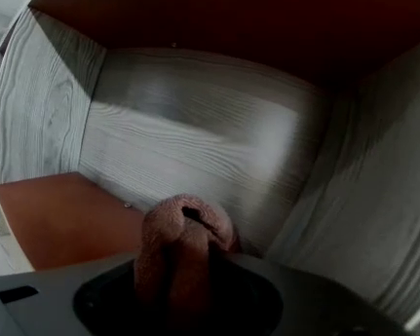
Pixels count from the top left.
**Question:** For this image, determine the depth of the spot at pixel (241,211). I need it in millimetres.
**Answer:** 153 mm

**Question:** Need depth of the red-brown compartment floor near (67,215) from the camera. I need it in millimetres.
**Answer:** 99 mm

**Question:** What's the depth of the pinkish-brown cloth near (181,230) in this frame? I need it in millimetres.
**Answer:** 72 mm

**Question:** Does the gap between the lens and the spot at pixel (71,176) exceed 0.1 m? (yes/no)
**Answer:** yes

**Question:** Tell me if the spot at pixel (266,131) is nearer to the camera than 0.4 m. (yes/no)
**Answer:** yes

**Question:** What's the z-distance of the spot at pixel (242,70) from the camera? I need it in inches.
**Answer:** 5.5 in

